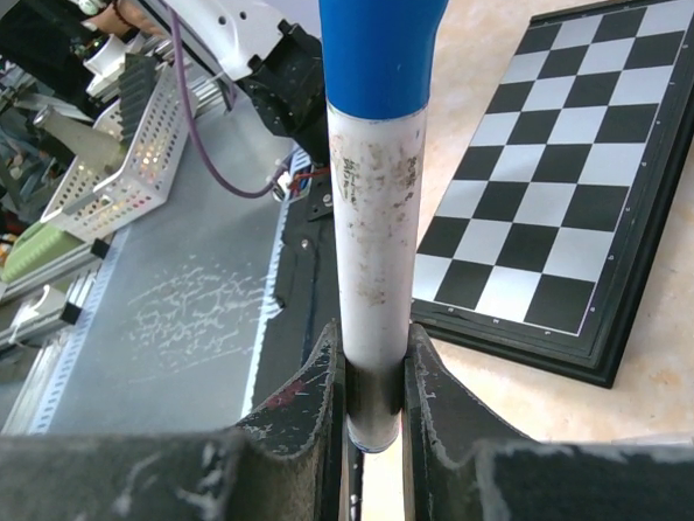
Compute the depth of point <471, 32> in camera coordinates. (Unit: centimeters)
Point <471, 32> sits about 57.7 centimeters away.
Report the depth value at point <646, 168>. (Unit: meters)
Depth: 0.306 meters.
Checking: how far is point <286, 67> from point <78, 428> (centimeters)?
Straight line: 46.9 centimeters.
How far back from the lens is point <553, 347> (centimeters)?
Around 28.2 centimeters.
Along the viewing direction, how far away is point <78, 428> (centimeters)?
Approximately 60.8 centimeters.
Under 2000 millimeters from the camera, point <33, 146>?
No
